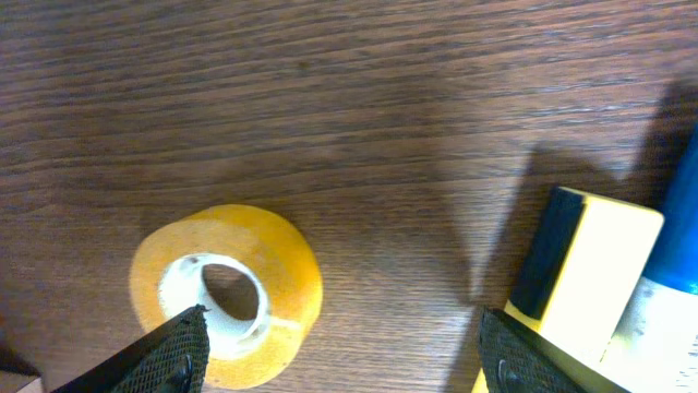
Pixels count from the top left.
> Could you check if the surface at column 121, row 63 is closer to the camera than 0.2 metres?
Yes
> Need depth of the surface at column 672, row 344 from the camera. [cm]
~8.5 centimetres
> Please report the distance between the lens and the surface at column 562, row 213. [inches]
~3.4 inches
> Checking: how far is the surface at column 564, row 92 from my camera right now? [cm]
~8.9 centimetres
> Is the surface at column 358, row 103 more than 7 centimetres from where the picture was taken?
Yes
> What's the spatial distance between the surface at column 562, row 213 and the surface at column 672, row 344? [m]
~0.041 metres
